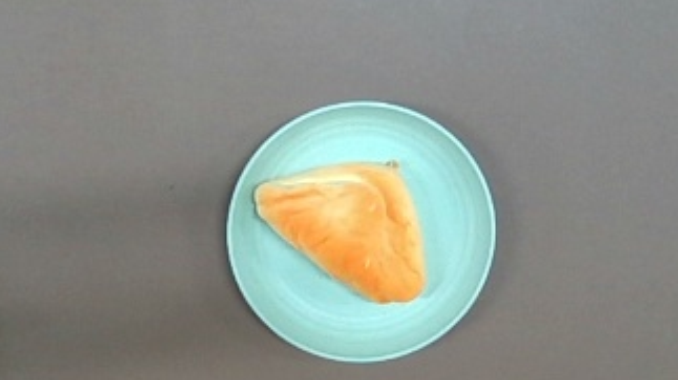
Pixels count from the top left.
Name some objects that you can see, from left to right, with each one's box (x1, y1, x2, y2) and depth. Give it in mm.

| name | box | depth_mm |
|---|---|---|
| light green plate | [227, 103, 495, 361] | 629 |
| bread slice | [254, 162, 426, 304] | 596 |

